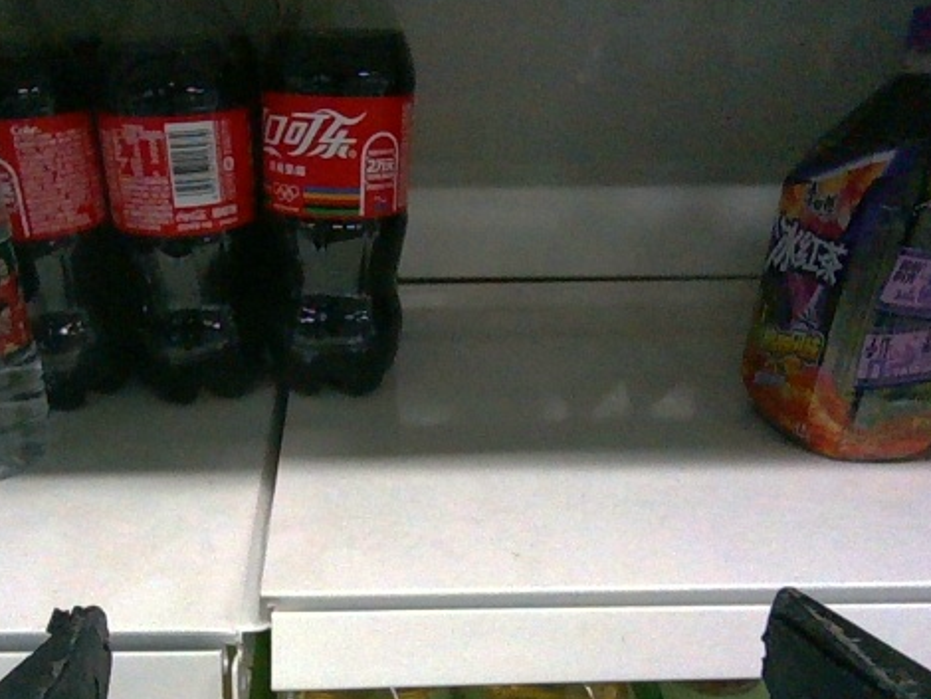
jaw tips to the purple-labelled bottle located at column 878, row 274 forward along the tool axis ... 267 millimetres
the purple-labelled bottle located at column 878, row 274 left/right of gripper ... Right
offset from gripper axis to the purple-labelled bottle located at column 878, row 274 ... Right by 217 millimetres; down by 38 millimetres
